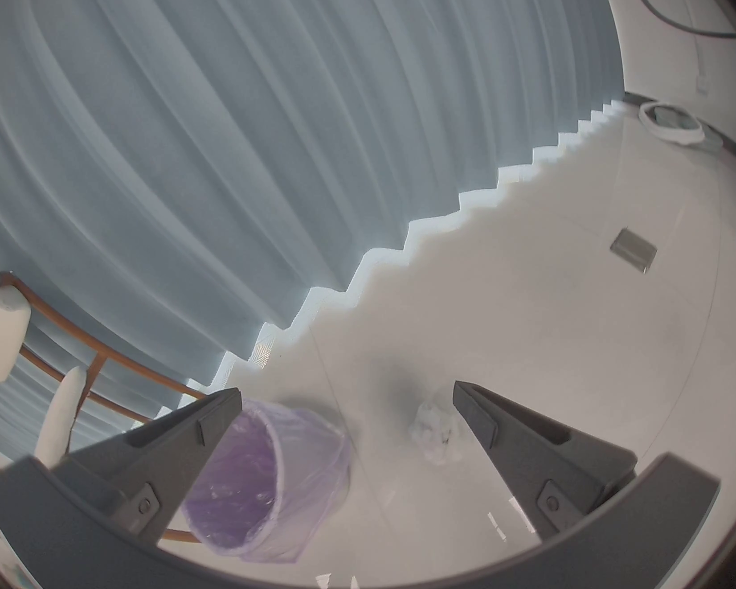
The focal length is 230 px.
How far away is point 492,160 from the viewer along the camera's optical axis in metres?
0.615

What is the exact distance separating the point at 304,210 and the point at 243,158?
16.9 centimetres

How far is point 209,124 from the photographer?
11.72 inches

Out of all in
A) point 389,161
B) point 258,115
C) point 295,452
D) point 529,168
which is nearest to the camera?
point 295,452

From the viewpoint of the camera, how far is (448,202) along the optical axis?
674mm

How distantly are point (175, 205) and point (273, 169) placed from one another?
0.693ft

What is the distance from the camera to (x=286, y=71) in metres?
0.313

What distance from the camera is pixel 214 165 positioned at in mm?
377

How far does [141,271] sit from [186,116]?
0.346m

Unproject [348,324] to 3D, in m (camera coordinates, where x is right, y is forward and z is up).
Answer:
(-0.052, 0.619, -0.081)

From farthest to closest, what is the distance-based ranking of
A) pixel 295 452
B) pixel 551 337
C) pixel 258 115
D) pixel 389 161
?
1. pixel 389 161
2. pixel 551 337
3. pixel 258 115
4. pixel 295 452

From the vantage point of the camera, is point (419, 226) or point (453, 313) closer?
point (453, 313)

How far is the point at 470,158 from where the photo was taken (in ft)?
2.039

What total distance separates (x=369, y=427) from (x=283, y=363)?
30.9cm

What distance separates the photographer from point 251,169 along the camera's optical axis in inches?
14.88

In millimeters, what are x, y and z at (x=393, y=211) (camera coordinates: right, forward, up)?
(72, 605, 225)

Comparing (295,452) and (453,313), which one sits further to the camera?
(453,313)

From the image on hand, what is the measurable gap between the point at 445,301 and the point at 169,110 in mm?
730

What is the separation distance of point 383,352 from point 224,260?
421 millimetres

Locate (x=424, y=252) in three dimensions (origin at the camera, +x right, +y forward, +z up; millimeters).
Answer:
(168, 666, 122)

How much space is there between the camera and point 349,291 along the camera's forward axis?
2.257ft

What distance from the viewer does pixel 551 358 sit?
37.3 cm
